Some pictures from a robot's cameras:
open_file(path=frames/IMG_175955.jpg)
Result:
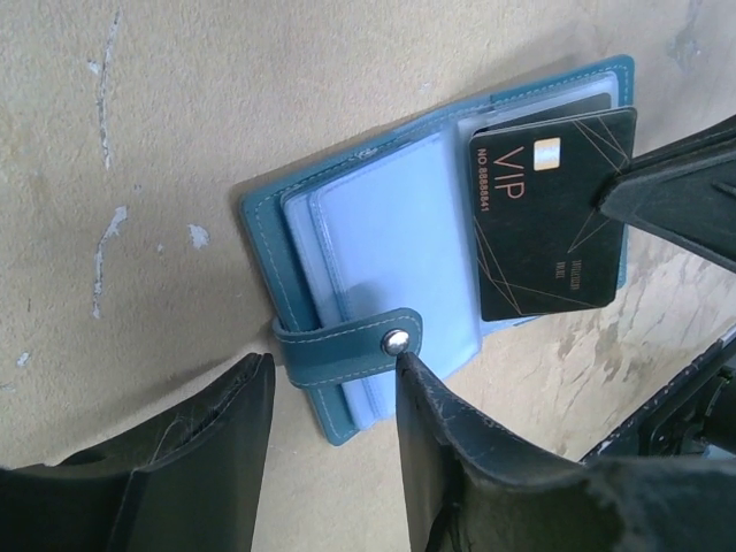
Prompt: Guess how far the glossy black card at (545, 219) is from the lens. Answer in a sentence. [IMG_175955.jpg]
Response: Along the camera's viewing axis, the glossy black card at (545, 219) is 18.6 centimetres out.

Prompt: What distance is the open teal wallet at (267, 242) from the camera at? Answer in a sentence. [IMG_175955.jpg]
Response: The picture puts the open teal wallet at (267, 242) at a depth of 14.7 centimetres.

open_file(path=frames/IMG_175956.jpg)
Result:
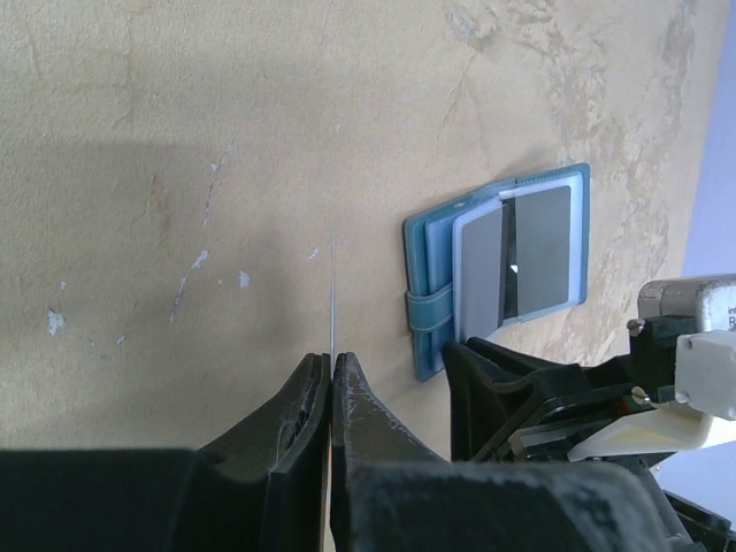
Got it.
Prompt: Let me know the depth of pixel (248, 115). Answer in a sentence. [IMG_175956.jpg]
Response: The distance between the camera and pixel (248, 115) comes out to 19.5 centimetres.

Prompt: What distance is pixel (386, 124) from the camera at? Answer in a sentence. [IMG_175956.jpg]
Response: Pixel (386, 124) appears at a camera distance of 24.6 centimetres.

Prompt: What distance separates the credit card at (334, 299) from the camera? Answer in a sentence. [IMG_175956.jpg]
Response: Seen from the camera, the credit card at (334, 299) lies at a depth of 24.3 centimetres.

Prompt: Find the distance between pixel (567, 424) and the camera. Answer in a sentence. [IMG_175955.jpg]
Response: Pixel (567, 424) is at a depth of 30.9 centimetres.

